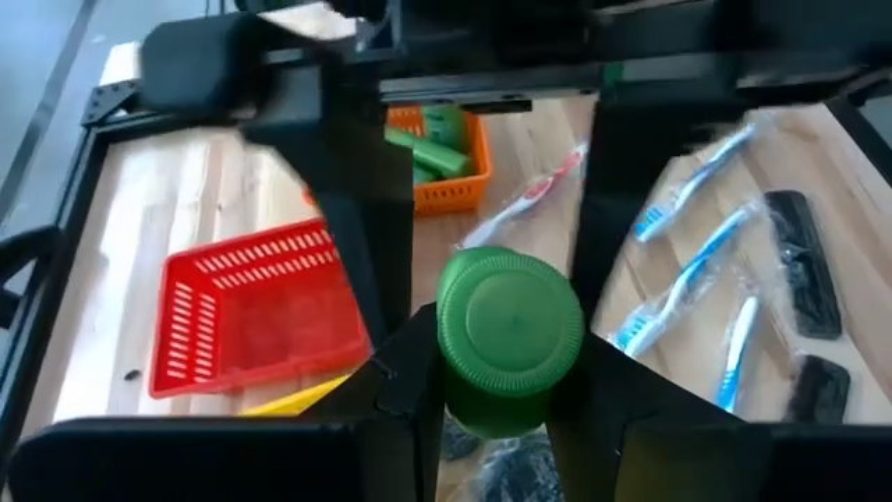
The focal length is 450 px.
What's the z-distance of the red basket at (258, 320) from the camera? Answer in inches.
14.8 in

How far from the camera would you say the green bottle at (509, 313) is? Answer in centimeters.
7.5 cm

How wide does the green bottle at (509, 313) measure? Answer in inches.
0.9 in

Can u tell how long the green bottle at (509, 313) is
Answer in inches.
1.4 in

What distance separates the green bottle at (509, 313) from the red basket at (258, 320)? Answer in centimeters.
34.8 cm

